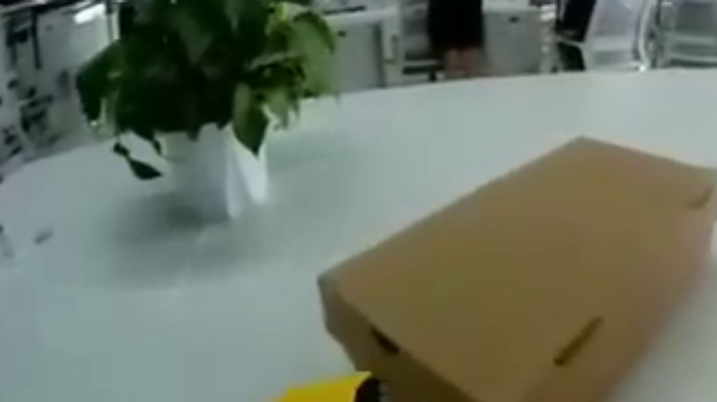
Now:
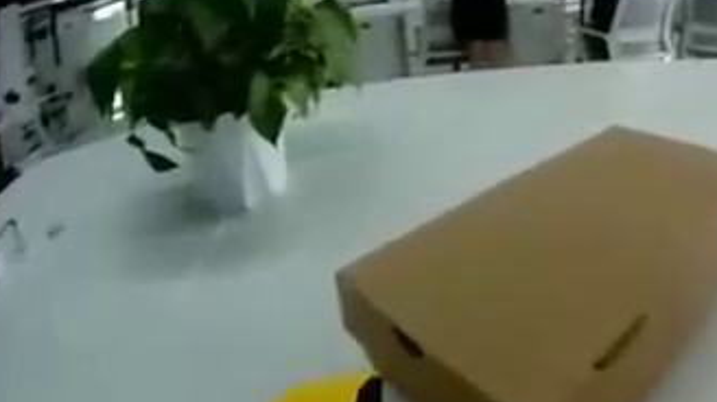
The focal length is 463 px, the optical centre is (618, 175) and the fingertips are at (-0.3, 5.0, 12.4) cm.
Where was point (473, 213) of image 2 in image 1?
[446, 221]
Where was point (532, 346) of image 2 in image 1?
[498, 344]
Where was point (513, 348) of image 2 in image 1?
[481, 345]
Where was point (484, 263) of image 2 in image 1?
[455, 268]
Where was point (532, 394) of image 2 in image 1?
[497, 387]
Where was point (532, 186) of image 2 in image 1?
[500, 196]
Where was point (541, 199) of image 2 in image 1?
[508, 209]
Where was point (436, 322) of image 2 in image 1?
[411, 324]
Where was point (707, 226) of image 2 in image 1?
[670, 233]
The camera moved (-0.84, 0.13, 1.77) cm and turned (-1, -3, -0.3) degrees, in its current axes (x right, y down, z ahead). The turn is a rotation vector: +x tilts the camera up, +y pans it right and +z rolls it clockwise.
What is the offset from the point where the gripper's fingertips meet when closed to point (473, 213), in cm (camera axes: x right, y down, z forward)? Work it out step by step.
Match in image 1: (446, 221)
Lens distortion: small
With the camera's turn undone = (446, 221) rotated by (1, 3, 0.3) degrees = (473, 211)
Parallax in y = 211 - 213 = -2 px, too small to triangulate
Depth ≈ 29.0 cm
Right of the camera ≈ -9.4 cm
Down from the camera ≈ 2.4 cm
Offset = (right, down, depth) - fingertips = (-9.4, 2.4, 29.0) - (-0.3, 5.0, 12.4) = (-9.1, -2.6, 16.6) cm
Would closing now pinch that exact spot? no
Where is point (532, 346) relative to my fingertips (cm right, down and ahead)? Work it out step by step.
Match in image 1: (498, 344)
Lens distortion: too large to triangulate
Depth ≈ 19.2 cm
Right of the camera ≈ -3.8 cm
Down from the camera ≈ 7.5 cm
Offset = (right, down, depth) - fingertips = (-3.8, 7.5, 19.2) - (-0.3, 5.0, 12.4) = (-3.5, 2.5, 6.8) cm
Would closing now pinch that exact spot? no
